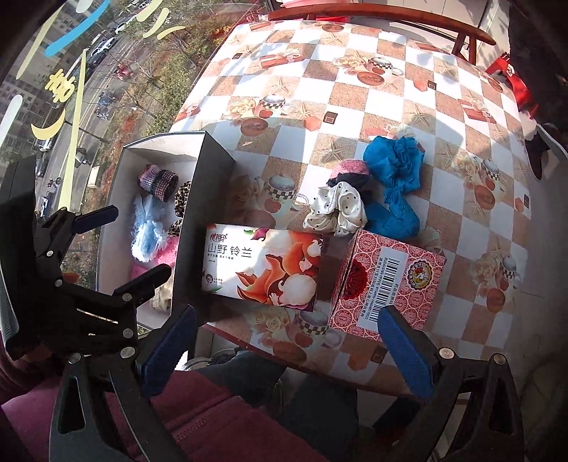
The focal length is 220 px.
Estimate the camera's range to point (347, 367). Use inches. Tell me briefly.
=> 11.0 inches, roughly.
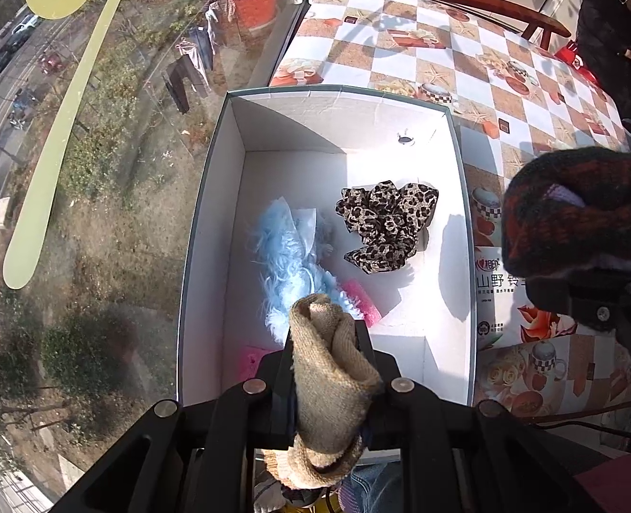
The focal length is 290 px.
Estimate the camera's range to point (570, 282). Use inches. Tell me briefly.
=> 3.0 inches, roughly.
